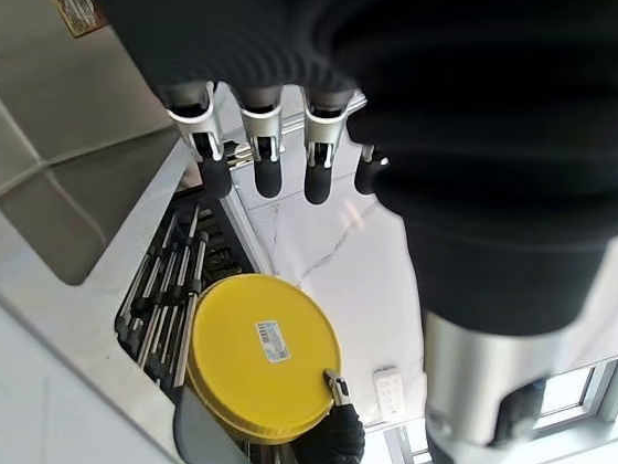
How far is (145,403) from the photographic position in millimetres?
155

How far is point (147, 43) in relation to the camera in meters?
0.073

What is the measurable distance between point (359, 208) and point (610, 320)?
0.765 metres

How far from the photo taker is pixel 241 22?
6.4 centimetres

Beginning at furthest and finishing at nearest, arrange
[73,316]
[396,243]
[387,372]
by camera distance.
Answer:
[387,372]
[396,243]
[73,316]

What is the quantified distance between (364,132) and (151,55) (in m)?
0.049

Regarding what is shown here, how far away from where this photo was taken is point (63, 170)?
405 mm

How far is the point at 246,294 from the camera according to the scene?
402 mm

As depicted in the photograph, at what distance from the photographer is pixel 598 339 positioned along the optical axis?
0.886 m

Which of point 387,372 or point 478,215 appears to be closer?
point 478,215

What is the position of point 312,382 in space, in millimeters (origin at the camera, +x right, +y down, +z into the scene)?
(3, 168, 368)

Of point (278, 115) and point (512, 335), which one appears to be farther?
point (278, 115)

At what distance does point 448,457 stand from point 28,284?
14.4 cm

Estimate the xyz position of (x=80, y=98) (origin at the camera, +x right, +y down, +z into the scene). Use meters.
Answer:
(-0.271, -0.156, 0.426)

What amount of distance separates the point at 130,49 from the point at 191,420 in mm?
174

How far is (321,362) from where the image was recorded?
1.293ft

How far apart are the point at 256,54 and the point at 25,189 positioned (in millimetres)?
416

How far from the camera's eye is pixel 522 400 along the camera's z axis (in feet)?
0.213

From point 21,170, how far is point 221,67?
0.467m

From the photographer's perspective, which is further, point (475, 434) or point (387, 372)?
point (387, 372)

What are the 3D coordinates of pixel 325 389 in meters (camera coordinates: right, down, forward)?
(0.016, 0.176, 0.367)

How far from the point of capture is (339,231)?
2.273 feet

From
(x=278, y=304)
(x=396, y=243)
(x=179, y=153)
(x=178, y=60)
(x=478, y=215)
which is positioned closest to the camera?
(x=478, y=215)
